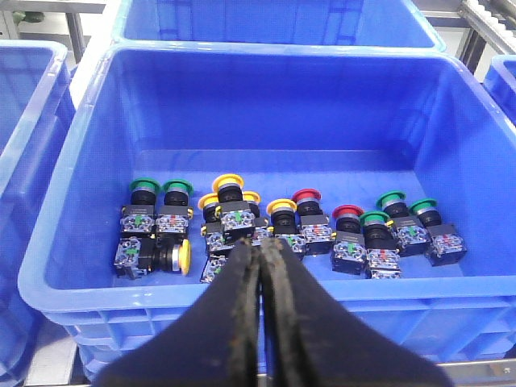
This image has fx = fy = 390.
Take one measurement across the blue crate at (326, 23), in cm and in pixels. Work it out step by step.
Actual size ~ 42.3 cm
Edge pixels: (115, 26), (430, 26)
Size in the image = 430 - 115 = 315 px
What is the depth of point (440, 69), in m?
0.497
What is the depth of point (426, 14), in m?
1.122
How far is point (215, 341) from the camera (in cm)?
6.5
